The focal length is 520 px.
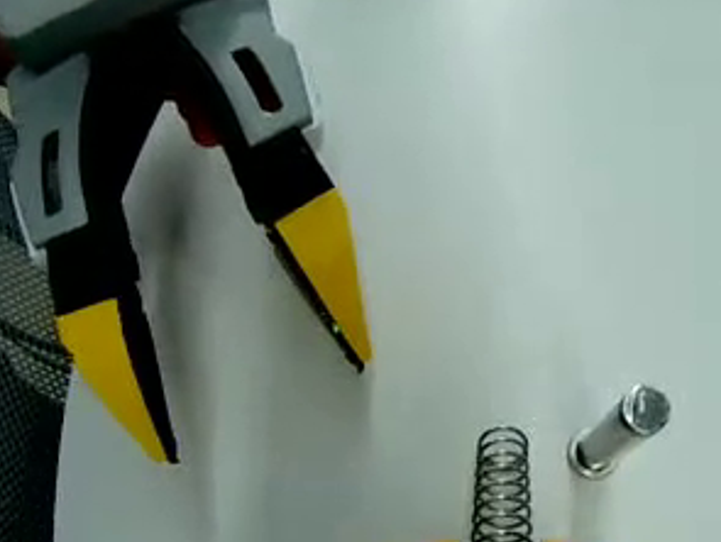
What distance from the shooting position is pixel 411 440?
162mm

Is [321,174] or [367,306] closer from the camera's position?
[321,174]

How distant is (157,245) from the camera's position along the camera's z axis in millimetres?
229

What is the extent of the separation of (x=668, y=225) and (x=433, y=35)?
169mm

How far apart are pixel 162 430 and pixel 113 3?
0.131 m

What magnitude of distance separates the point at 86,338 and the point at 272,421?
71 millimetres

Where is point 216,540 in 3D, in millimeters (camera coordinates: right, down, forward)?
(-55, 90, 158)

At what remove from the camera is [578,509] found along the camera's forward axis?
0.454ft

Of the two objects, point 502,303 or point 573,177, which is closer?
point 502,303

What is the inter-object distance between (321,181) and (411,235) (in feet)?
0.188

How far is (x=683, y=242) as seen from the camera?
0.176 m

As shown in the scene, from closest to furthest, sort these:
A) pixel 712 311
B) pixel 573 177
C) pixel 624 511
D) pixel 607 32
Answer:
pixel 624 511 → pixel 712 311 → pixel 573 177 → pixel 607 32

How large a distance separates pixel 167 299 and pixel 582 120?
0.662 feet

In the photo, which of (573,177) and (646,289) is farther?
(573,177)

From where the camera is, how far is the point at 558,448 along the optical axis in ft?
0.491

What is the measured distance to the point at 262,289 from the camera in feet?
0.668

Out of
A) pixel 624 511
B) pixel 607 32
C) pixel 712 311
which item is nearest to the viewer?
pixel 624 511

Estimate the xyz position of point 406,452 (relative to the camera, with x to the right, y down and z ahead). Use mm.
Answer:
(13, 59, 160)

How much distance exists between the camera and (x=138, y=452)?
180 millimetres

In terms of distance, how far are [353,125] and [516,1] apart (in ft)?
0.466

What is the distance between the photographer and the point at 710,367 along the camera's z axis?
0.150 metres

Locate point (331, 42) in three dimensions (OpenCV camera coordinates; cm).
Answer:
(-2.3, -13.2, 28.3)

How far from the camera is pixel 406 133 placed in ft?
0.759
